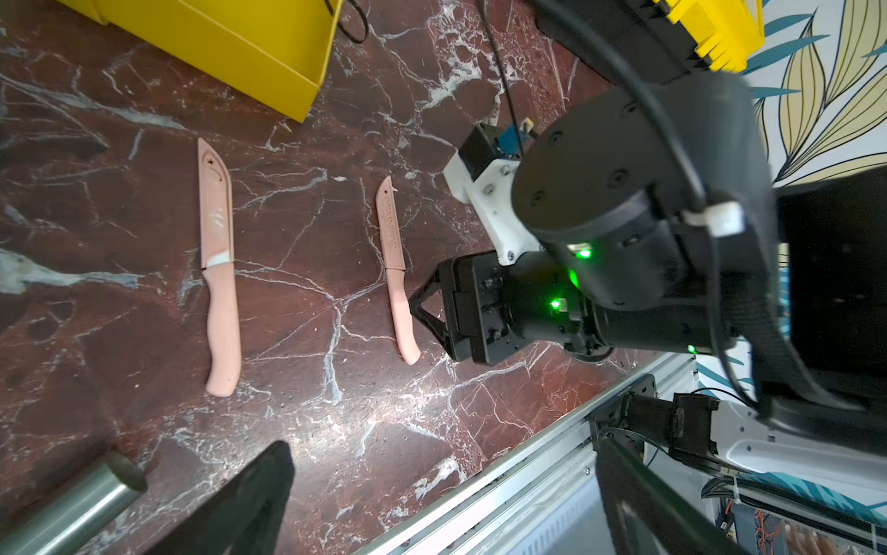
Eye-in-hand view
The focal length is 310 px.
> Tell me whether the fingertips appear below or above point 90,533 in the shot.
above
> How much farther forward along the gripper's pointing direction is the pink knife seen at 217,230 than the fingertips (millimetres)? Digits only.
151
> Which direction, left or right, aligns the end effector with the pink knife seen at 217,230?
left
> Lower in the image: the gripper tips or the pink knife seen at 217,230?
the gripper tips
